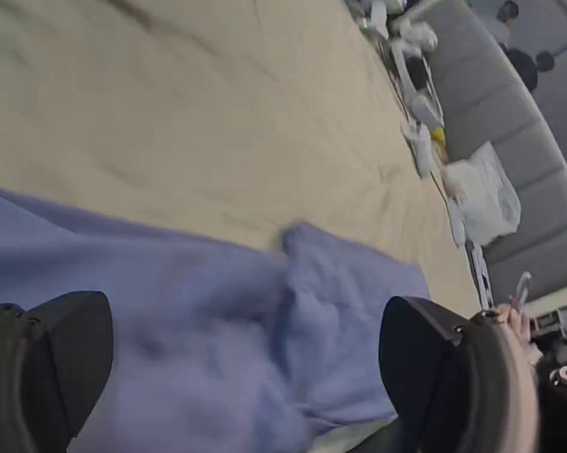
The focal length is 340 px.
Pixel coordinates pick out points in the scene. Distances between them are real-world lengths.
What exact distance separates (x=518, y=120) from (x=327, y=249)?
0.956 metres

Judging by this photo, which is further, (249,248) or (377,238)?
(377,238)

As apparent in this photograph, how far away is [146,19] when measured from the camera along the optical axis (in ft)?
0.757

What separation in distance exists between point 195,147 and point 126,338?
141 millimetres

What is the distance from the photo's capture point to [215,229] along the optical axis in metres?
0.229

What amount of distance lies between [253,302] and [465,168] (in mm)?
891

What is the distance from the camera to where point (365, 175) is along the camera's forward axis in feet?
1.506

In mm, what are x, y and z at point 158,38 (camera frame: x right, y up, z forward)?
(-103, 152, 236)

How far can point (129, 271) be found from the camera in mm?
167

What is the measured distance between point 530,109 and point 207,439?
1.155m

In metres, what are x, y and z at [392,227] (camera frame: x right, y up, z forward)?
(0.152, -0.006, 0.468)

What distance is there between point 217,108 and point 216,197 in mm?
84

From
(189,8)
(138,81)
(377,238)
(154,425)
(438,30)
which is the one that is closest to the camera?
(154,425)

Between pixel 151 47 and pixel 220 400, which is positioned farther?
pixel 151 47

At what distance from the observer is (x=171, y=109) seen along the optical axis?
22.9cm

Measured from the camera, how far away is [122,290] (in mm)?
162

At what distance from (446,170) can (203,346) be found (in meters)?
0.908

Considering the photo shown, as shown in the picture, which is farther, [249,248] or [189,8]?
[189,8]

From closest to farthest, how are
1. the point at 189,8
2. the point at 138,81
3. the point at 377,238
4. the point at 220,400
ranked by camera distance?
1. the point at 220,400
2. the point at 138,81
3. the point at 189,8
4. the point at 377,238

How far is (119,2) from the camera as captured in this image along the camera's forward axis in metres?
0.211

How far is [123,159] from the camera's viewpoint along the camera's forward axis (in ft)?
0.614

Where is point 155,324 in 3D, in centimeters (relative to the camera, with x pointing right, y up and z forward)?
(-6.6, -5.5, 17.2)

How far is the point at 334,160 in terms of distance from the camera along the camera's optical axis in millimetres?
402
